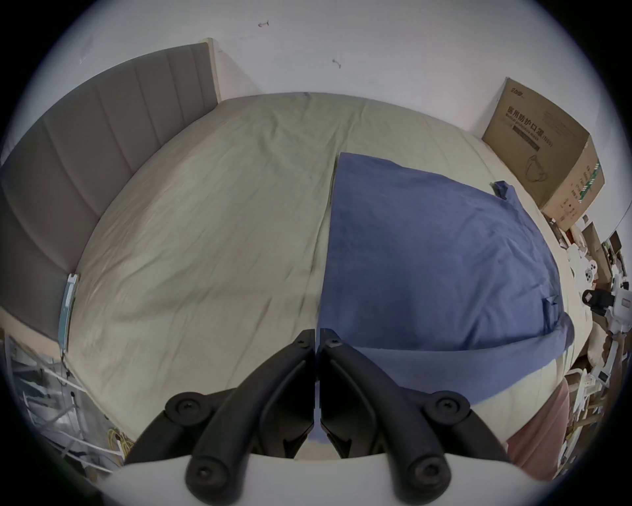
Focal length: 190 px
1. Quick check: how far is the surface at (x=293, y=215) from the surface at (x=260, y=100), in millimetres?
693
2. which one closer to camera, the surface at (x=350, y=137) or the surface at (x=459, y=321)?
surface at (x=459, y=321)
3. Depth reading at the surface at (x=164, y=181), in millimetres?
291
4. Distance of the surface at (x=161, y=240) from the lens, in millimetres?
215
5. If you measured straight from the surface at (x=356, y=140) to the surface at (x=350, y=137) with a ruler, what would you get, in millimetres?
17
